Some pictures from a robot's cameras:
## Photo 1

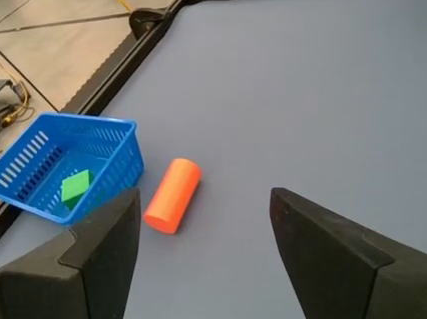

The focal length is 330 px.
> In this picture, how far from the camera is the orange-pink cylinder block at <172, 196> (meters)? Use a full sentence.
The distance between the lens and the orange-pink cylinder block at <172, 196> is 0.272 m.
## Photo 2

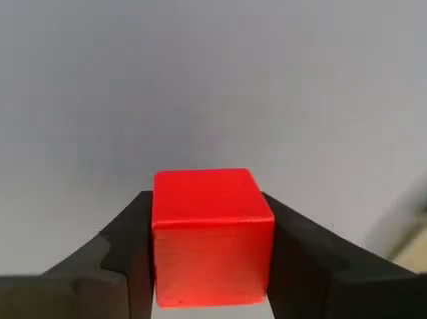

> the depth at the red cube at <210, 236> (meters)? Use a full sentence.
The distance from the camera to the red cube at <210, 236> is 0.076 m.
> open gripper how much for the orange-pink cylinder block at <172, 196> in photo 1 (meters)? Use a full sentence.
From the image, the width of the orange-pink cylinder block at <172, 196> in photo 1 is estimated at 0.031 m.
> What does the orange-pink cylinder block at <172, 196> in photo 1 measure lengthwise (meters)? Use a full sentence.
In the real world, the longest dimension of the orange-pink cylinder block at <172, 196> in photo 1 is about 0.067 m.
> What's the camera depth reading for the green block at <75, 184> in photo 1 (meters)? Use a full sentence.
The distance between the camera and the green block at <75, 184> in photo 1 comes out to 0.319 m.
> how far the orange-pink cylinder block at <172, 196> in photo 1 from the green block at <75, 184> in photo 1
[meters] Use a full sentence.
distance from the orange-pink cylinder block at <172, 196> in photo 1 to the green block at <75, 184> in photo 1 is roughly 0.107 m
